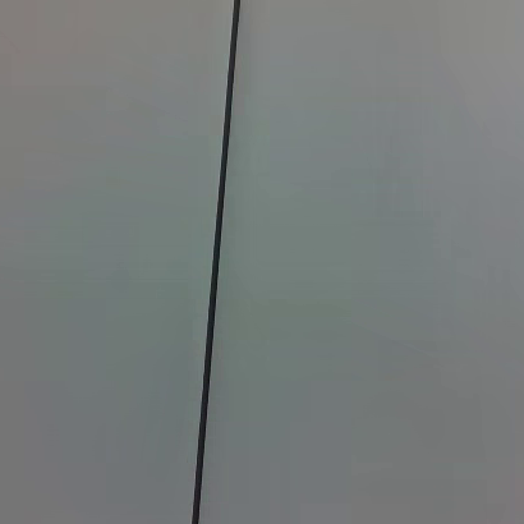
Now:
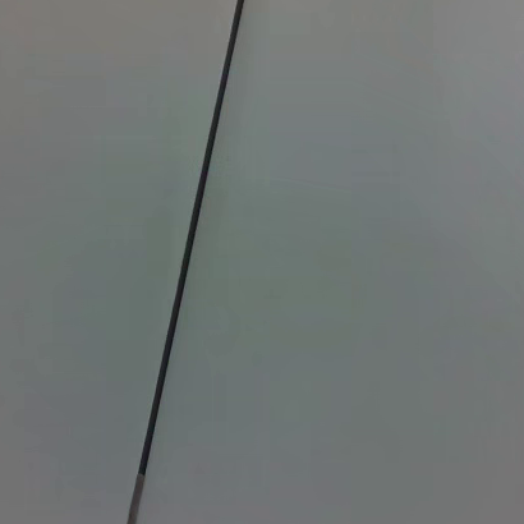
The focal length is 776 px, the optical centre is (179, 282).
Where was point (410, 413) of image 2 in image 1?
[437, 475]
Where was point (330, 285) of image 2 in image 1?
[345, 364]
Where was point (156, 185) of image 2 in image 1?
[175, 295]
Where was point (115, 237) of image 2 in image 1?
[144, 346]
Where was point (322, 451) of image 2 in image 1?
[360, 521]
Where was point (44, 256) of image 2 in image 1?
[83, 373]
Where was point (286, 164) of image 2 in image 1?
[289, 259]
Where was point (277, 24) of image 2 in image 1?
[264, 138]
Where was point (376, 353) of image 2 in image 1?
[396, 422]
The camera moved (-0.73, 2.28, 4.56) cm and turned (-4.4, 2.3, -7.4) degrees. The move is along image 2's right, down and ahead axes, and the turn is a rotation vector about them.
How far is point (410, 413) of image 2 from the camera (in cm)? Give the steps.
Same point in image 1: (437, 475)
Lens distortion: small
Without the rotation = (437, 475) rotated by (4.4, -2.3, 7.4) degrees = (376, 440)
Disparity in x = 376 - 410 = -34 px
Pixels from centre = 376 - 179 = 197 px
Depth = (focal length · move right - pixels from centre · move ahead) / disparity = (776 · (-0.73) - 197 · 4.56) / (-34) = (-566.48 - 898.32) / (-34) = -1464.8 / (-34) = 43.1 cm
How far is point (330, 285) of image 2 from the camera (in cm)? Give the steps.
Same point in image 1: (345, 364)
Lens distortion: small
Without the rotation = (345, 364) rotated by (4.4, -2.3, 7.4) degrees = (304, 322)
Disparity in y = 322 - 285 = 37 px
Pixels from centre = 322 - 282 = 40 px
Depth = (focal length · move down - pixels from centre · move ahead) / disparity = (776 · 2.28 - 40 · 4.56) / 37 = (1769.28 - 182.4) / 37 = 1586.88 / 37 = 42.9 cm
